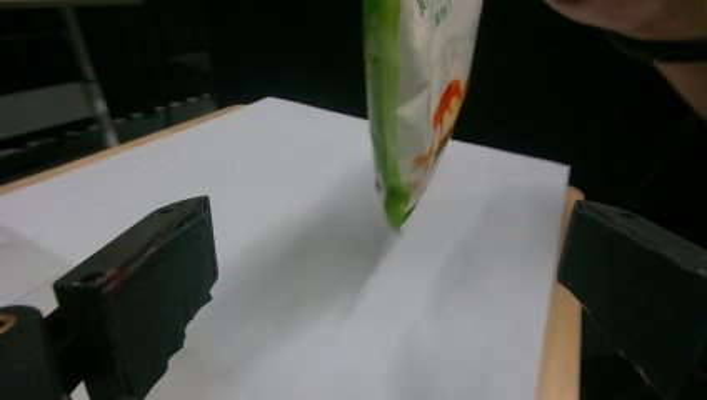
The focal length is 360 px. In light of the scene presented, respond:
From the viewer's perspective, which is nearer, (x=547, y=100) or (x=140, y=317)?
(x=140, y=317)

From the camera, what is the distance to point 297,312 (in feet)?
0.853

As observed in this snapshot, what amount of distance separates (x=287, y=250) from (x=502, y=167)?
31.0cm

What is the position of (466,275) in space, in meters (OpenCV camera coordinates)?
(0.093, 0.063, 0.300)

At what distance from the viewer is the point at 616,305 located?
75 millimetres

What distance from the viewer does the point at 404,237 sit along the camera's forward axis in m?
0.339

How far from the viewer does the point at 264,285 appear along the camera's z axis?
280 mm

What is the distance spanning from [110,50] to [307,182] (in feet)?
6.908

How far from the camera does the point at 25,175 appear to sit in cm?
161.7

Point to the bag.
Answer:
(417,82)

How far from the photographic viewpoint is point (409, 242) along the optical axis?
333 mm

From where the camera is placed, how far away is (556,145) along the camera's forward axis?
76.4cm

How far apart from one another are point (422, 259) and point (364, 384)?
126 mm

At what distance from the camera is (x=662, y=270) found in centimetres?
6.5

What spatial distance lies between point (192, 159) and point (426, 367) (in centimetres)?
37.1

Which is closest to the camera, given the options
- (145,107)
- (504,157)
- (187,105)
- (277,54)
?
(504,157)

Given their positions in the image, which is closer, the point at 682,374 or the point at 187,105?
the point at 682,374

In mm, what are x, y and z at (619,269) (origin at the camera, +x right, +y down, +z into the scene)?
(55, 14, 74)
